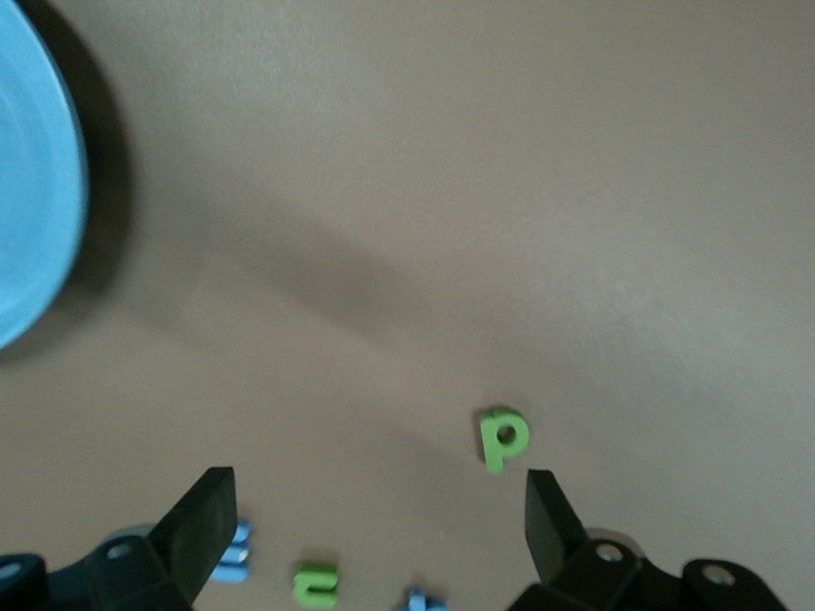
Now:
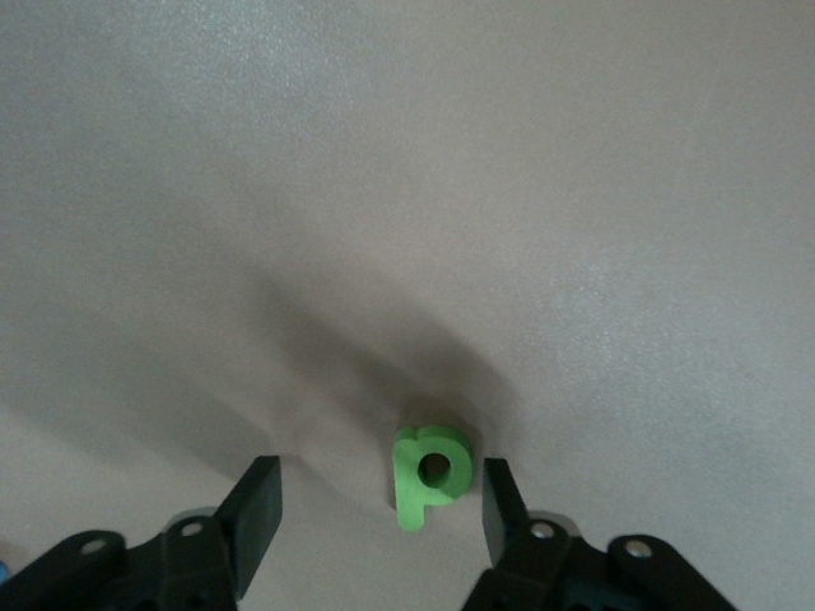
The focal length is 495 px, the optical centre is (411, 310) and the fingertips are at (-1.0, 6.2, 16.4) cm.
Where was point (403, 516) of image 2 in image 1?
[490, 465]
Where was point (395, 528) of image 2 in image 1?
[485, 474]
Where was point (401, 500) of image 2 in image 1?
[488, 456]
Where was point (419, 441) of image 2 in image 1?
[495, 418]
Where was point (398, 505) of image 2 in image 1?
[486, 459]
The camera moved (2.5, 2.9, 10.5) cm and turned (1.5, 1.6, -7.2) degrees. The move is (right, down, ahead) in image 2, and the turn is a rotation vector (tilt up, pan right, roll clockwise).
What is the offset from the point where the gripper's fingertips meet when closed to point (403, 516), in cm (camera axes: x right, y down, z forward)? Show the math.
Match in image 1: (490, 465)
Lens distortion: small
With the camera's turn undone = (490, 465) rotated by (-1.5, -1.6, 7.2) degrees = (456, 487)
Parallax in x = 456 - 403 = 53 px
Pixels from centre = 456 - 411 = 45 px
Depth = (focal length * move right - pixels from centre * move ahead) / parallax = (495 * 2.5 - 45 * 10.5) / 53 = (1237.5 - 472.5) / 53 = 765 / 53 = 14.4 cm
Right of the camera = (x - centre x) * depth / focal length = (403 - 411) * 14.4 / 495 = -0.2 cm
Down from the camera = (y - centre y) * depth / focal length = (516 - 310) * 14.4 / 495 = 6.0 cm
Offset = (right, down, depth) - fingertips = (-0.2, 6.0, 14.4) - (-1.0, 6.2, 16.4) = (0.8, -0.2, -2.0) cm
If I closed now, would that point be between the fingertips? yes
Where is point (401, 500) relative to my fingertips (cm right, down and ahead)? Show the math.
Match in image 1: (488, 456)
Lens distortion: small
With the camera's turn undone = (488, 456) rotated by (-1.5, -1.6, 7.2) degrees = (455, 477)
Parallax in x = 455 - 401 = 54 px
Pixels from centre = 455 - 411 = 44 px
Depth = (focal length * move right - pixels from centre * move ahead) / parallax = (495 * 2.5 - 44 * 10.5) / 54 = (1237.5 - 462) / 54 = 775.5 / 54 = 14.4 cm
Right of the camera = (x - centre x) * depth / focal length = (401 - 411) * 14.4 / 495 = -0.3 cm
Down from the camera = (y - centre y) * depth / focal length = (500 - 310) * 14.4 / 495 = 5.5 cm
Offset = (right, down, depth) - fingertips = (-0.3, 5.5, 14.4) - (-1.0, 6.2, 16.4) = (0.7, -0.7, -2.0) cm
If I closed now, would that point be between the fingertips? yes
